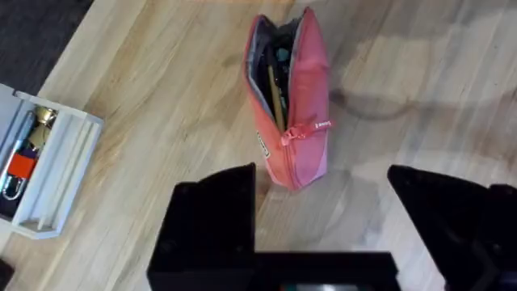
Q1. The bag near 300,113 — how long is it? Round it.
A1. About 22 centimeters, I think.

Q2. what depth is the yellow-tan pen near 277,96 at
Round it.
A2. It's roughly 39 centimeters from the lens.

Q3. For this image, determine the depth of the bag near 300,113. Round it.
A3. It's roughly 34 centimeters from the lens.

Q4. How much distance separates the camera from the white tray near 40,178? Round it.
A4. The white tray near 40,178 sits about 42 centimeters away.

